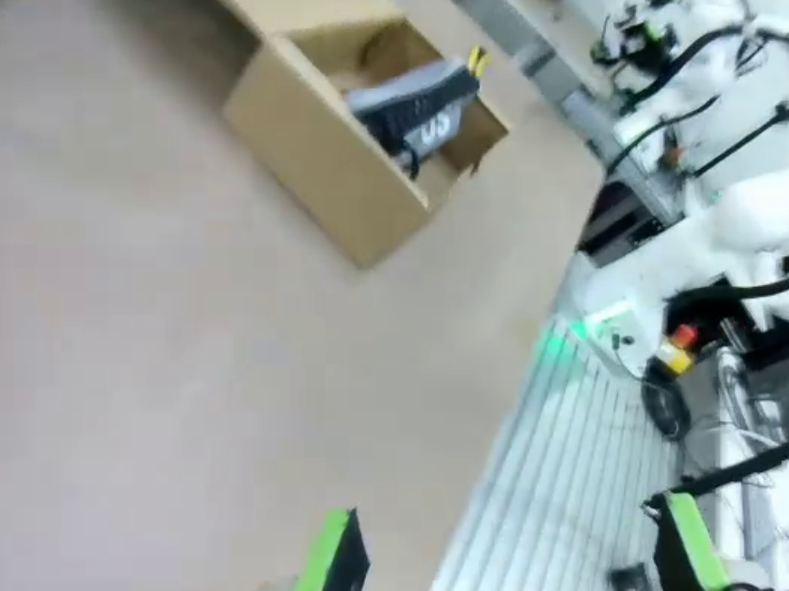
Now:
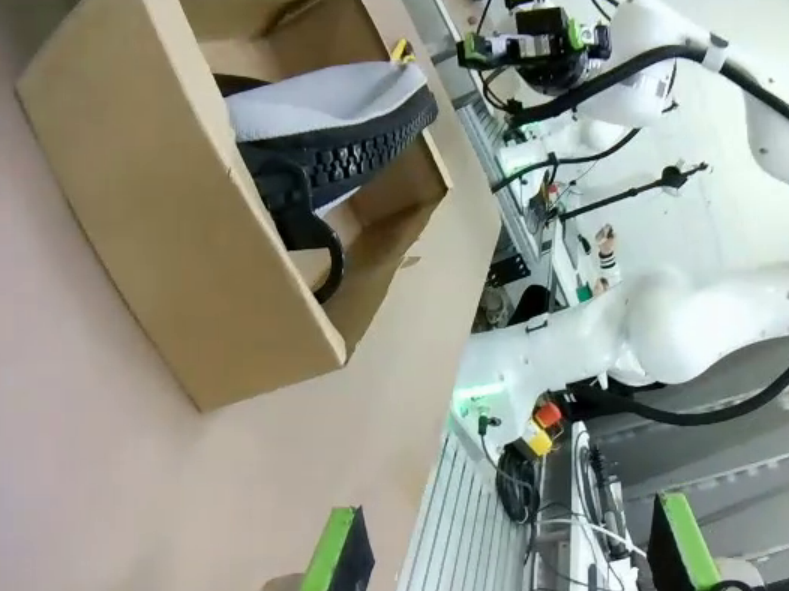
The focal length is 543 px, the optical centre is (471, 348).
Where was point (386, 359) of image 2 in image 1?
[492, 256]
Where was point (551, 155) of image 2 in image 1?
[661, 117]
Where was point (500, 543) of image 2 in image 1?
[652, 453]
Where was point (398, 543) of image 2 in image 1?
[511, 372]
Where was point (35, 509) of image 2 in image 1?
[261, 301]
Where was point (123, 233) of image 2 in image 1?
[300, 172]
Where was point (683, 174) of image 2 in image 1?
[788, 110]
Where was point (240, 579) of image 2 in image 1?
[387, 361]
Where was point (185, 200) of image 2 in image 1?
[330, 144]
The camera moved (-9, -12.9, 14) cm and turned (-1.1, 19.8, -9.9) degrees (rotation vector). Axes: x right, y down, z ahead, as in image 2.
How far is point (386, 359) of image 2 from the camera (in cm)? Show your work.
Match in image 1: (492, 256)
Lens distortion: small
Without the rotation = (492, 256) rotated by (1.1, -19.8, 9.9) degrees = (317, 229)
Parallax in y = 229 − 359 = -130 px
Pixels from centre = 229 − 348 = -119 px
Depth = (focal length × move down − pixels from centre × move ahead) ÷ parallax = (543 × (-12.9) − (-119) × 14) ÷ (-130) = (-7004.7 − (-1666)) ÷ (-130) = -5338.7 ÷ (-130) = 41.1 cm
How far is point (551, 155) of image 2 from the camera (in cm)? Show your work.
Match in image 1: (661, 117)
Lens distortion: too large to triangulate
Depth ≈ 174.2 cm
